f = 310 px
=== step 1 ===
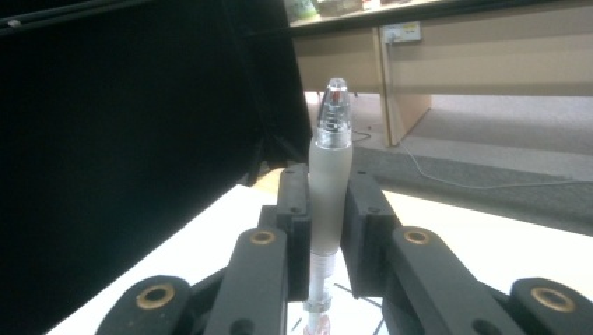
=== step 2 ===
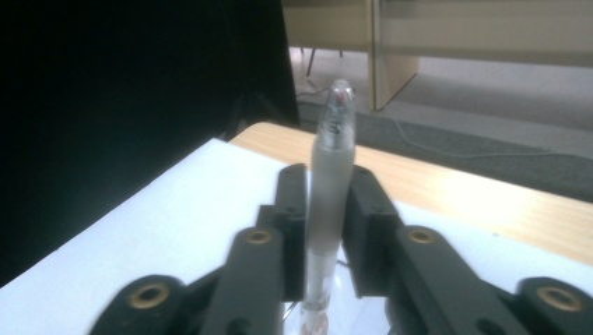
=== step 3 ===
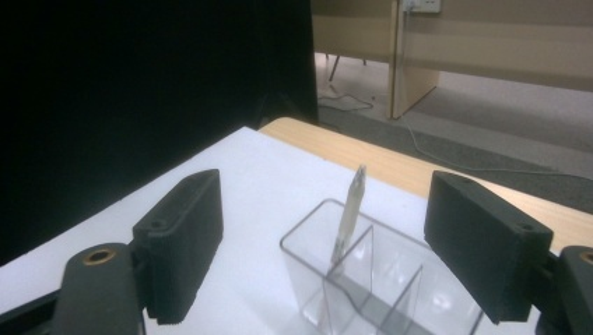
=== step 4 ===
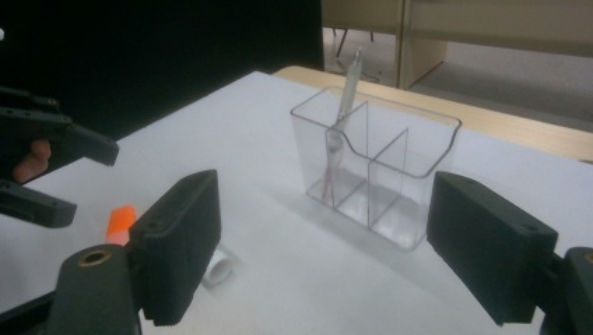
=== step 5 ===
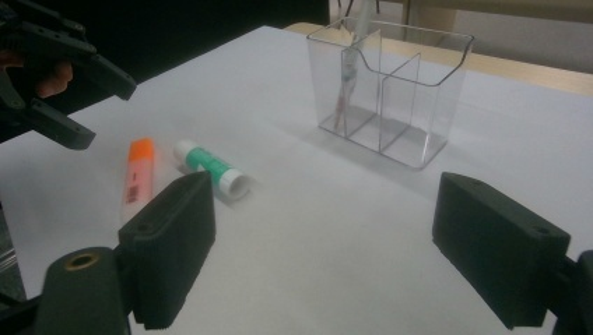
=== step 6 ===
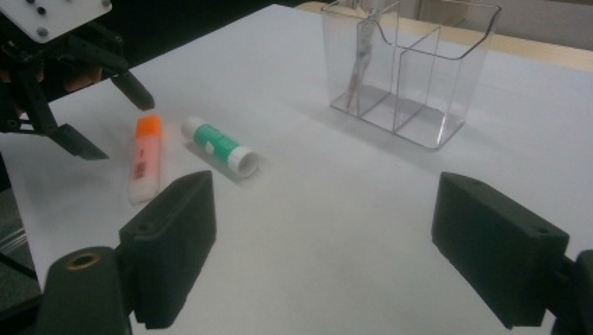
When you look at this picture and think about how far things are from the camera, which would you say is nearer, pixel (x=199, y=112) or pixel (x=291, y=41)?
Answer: pixel (x=199, y=112)
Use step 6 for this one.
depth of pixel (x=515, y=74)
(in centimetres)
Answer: 33.1
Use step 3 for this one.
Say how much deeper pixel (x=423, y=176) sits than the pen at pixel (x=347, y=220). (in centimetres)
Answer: 21.0
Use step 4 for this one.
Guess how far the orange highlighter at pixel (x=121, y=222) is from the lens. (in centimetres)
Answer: 31.6
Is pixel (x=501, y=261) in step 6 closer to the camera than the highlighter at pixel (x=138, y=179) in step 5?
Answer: yes
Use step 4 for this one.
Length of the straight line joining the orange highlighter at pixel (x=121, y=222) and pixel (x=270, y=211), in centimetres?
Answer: 15.7
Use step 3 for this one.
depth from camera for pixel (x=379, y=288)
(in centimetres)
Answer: 25.2
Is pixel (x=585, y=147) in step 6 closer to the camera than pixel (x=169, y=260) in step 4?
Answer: no
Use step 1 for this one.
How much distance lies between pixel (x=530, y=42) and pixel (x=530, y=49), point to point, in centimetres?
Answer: 2.7
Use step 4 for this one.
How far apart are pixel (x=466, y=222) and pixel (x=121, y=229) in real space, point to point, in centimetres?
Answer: 32.3
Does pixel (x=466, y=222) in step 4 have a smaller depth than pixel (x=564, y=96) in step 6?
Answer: yes
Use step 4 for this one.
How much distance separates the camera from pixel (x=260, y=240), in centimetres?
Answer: 29.4
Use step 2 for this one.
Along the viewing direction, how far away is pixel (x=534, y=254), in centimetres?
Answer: 25.0
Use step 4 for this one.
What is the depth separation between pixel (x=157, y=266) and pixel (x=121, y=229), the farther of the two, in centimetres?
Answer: 24.5
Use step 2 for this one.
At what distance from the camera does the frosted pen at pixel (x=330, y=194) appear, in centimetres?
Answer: 8.7
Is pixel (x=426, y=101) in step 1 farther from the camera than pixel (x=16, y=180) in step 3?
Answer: yes
